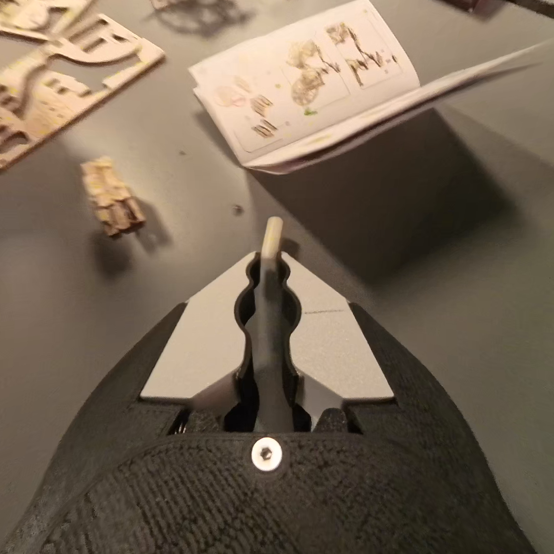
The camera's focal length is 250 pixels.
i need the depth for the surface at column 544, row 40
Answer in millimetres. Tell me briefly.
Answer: The camera is 237 millimetres from the surface at column 544, row 40.
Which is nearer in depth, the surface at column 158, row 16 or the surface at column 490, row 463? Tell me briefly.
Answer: the surface at column 490, row 463
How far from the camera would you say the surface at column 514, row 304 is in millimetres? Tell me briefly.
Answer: Estimated at 156 millimetres.
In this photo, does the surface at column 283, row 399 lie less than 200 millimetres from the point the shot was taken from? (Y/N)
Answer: Y
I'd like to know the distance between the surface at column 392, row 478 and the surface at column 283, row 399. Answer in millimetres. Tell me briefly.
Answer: It comes to 95 millimetres.
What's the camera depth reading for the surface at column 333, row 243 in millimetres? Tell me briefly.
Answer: Its depth is about 168 millimetres.
